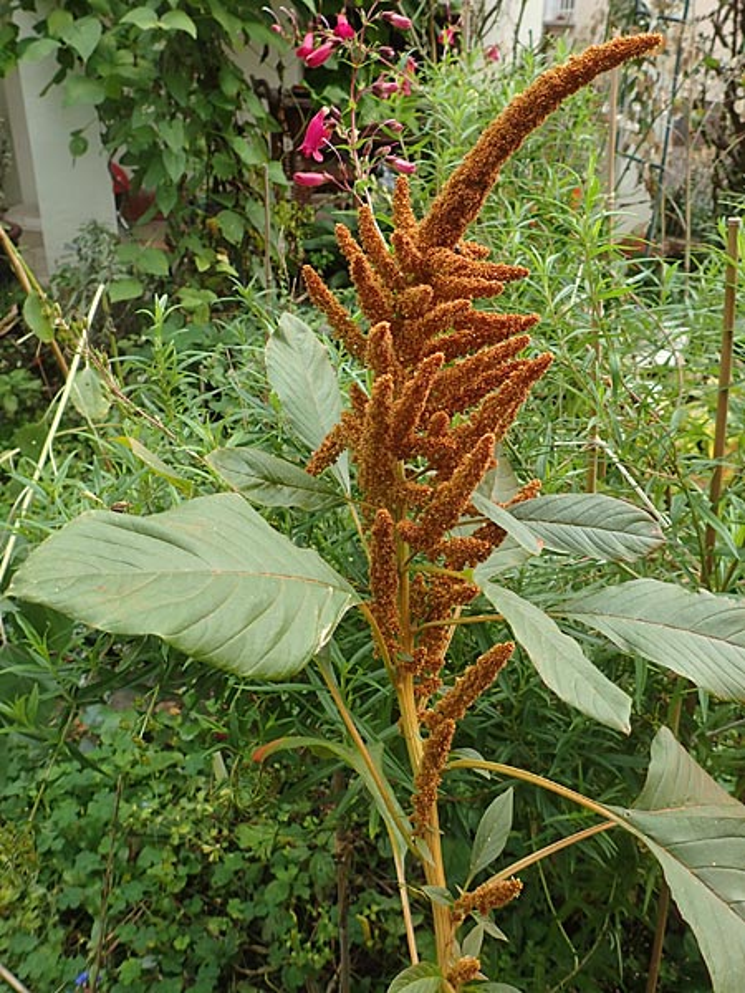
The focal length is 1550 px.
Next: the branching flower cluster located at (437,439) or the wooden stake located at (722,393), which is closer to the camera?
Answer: The nearer one is the branching flower cluster.
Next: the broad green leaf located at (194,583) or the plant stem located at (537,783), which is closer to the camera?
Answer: The nearer one is the broad green leaf.
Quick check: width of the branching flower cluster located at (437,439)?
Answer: Just about 0.11 metres.
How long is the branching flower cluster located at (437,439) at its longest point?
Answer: 0.48 metres end to end.
